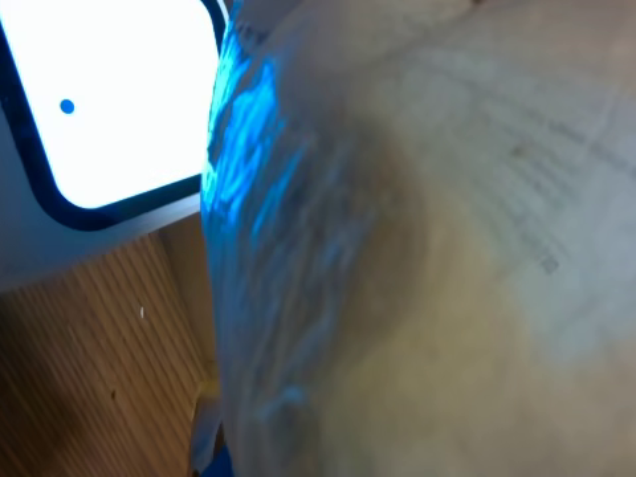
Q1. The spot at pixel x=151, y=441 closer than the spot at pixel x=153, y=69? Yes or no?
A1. No

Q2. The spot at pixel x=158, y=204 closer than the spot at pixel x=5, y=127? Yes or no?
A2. No

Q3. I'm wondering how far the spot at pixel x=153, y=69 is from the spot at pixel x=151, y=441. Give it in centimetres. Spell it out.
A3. Twenty centimetres

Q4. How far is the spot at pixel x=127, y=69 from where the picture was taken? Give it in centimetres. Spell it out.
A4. Thirteen centimetres

